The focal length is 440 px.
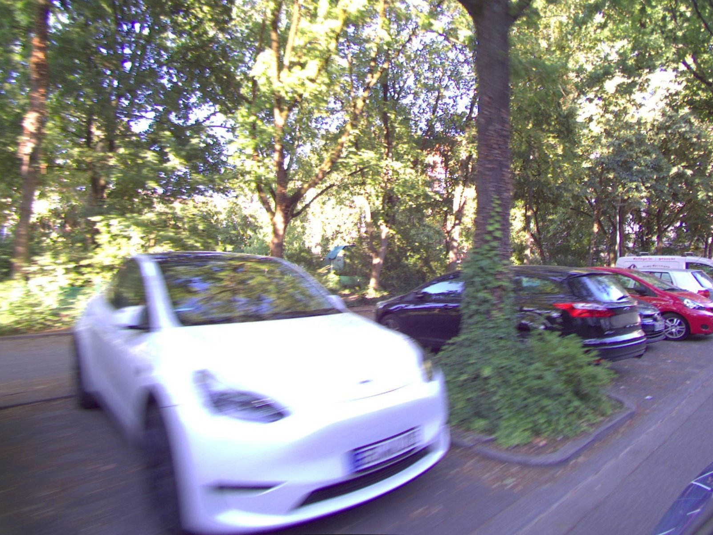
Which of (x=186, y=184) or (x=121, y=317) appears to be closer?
(x=121, y=317)

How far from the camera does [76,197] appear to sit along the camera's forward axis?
766 inches

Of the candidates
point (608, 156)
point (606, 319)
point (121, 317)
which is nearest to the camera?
point (121, 317)

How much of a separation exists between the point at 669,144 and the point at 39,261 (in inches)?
1228

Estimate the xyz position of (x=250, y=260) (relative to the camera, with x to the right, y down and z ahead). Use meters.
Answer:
(-0.98, -0.07, 4.06)

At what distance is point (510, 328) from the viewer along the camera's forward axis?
612cm

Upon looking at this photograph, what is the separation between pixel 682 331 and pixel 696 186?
70.6 feet

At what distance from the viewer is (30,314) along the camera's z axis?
9275mm

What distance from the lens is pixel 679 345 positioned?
8212mm

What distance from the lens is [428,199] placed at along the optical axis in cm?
1545

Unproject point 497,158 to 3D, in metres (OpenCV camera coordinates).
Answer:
(1.49, -1.11, 4.69)

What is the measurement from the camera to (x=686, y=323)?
9.06 m

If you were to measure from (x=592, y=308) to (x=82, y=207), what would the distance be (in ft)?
41.6

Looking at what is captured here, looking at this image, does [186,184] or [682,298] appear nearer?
[682,298]

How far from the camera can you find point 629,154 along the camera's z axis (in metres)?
22.6

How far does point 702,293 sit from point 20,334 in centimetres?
1391

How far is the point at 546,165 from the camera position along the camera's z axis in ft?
65.6

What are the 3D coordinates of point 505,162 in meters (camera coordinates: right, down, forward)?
(1.57, -1.07, 4.68)

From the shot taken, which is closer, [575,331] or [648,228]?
[575,331]

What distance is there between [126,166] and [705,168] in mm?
28374

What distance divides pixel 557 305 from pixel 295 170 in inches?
956

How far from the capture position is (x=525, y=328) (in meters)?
5.93

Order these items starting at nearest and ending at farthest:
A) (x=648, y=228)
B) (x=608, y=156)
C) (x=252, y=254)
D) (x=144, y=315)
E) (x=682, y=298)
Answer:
(x=144, y=315) → (x=252, y=254) → (x=682, y=298) → (x=608, y=156) → (x=648, y=228)
